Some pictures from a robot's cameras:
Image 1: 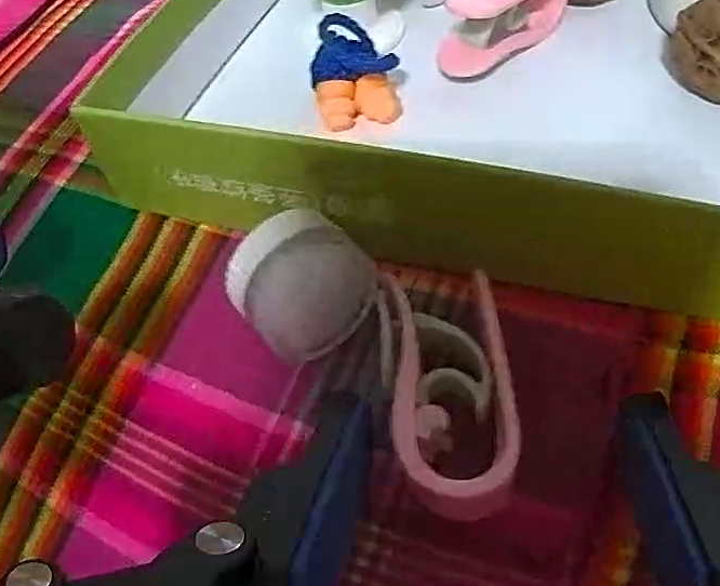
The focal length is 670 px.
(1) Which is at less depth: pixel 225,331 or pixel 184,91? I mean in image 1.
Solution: Pixel 225,331
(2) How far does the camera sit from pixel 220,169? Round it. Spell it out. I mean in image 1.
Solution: Six inches
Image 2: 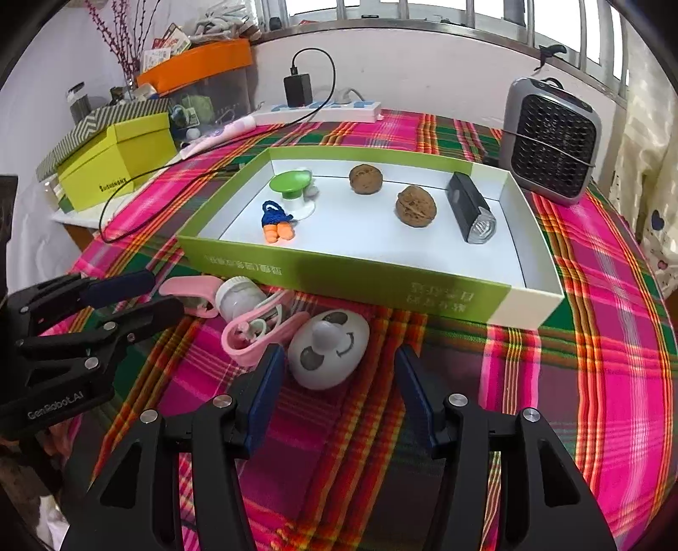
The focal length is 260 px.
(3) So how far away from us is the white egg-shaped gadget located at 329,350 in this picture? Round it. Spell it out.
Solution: Four inches
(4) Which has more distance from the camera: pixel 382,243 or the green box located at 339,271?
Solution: Pixel 382,243
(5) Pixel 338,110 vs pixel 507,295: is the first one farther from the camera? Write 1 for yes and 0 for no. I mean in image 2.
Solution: 1
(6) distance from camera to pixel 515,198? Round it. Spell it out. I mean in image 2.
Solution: Seven inches
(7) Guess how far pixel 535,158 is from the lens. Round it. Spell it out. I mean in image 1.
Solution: Six inches
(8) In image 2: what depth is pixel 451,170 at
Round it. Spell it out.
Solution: Eight inches
